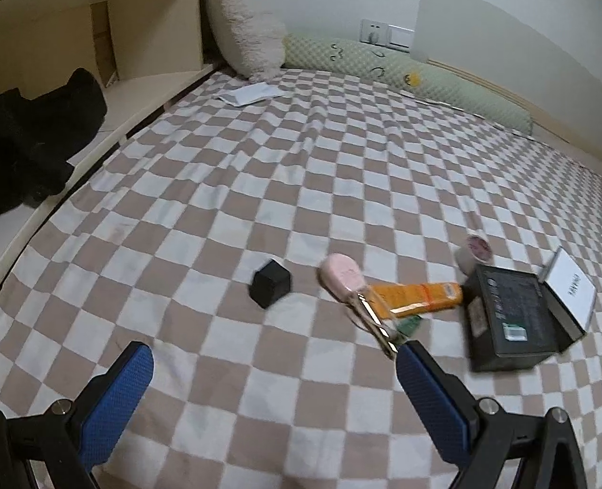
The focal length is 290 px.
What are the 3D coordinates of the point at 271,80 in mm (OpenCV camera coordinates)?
(-62, -400, 632)

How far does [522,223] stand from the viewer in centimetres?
39.0

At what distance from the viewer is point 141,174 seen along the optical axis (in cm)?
31.8

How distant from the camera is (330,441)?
17.3 cm

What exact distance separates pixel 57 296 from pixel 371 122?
0.581m

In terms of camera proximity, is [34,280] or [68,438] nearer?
[68,438]

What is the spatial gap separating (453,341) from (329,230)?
0.174m

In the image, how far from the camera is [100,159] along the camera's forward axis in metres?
0.324

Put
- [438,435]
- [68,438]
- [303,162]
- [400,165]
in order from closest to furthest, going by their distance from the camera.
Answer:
1. [68,438]
2. [438,435]
3. [303,162]
4. [400,165]

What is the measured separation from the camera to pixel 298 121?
1.584ft

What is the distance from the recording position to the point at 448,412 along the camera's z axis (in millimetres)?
67

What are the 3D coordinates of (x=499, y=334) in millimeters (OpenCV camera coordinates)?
(182, 77, 213)

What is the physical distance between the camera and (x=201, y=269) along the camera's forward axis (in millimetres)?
251

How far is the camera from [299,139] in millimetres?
435

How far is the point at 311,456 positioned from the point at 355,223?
242 mm

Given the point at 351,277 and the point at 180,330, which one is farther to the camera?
the point at 351,277

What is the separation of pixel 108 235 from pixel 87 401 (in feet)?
0.788

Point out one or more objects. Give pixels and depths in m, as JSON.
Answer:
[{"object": "white paper", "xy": [251, 93], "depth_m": 0.529}, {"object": "small black cube", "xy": [270, 282], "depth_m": 0.233}, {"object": "black box", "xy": [512, 317], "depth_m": 0.223}, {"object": "orange packet", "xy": [418, 298], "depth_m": 0.266}, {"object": "green bolster", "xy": [409, 71], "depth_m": 0.719}, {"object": "fluffy pillow", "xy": [242, 24], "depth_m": 0.507}]
